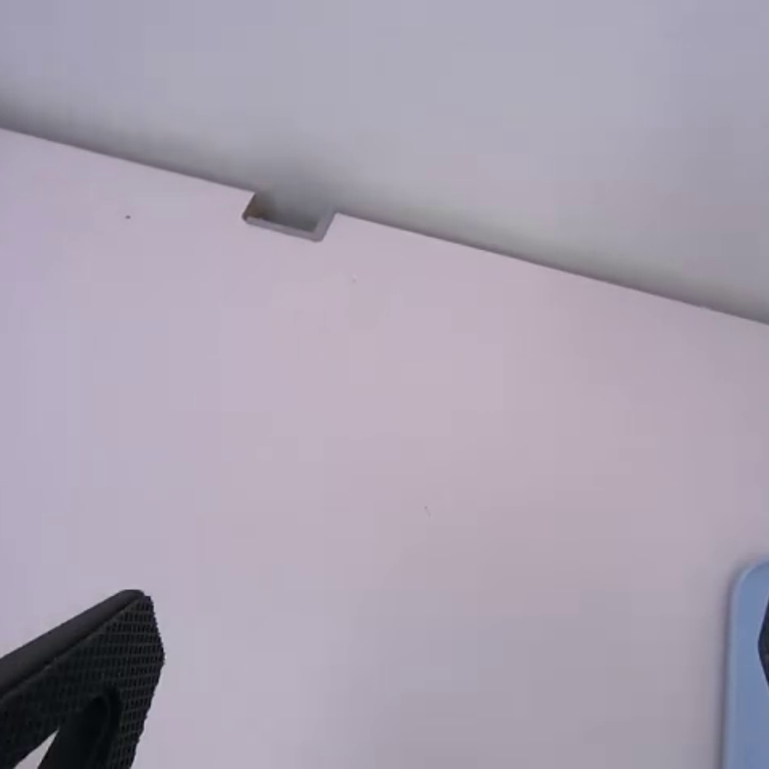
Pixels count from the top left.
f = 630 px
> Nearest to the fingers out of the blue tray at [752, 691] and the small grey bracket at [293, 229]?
the blue tray
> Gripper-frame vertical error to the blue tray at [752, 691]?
0.227 m down
